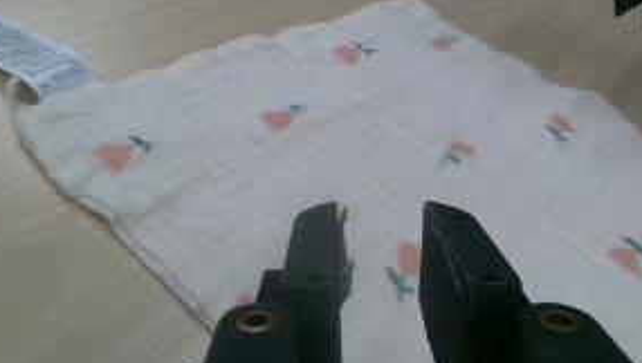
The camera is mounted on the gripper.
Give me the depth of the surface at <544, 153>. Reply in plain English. Estimated at 0.279 metres.
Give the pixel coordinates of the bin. I can't tell, because I don't see any bin.
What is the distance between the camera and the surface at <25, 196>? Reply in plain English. The depth is 0.193 metres.
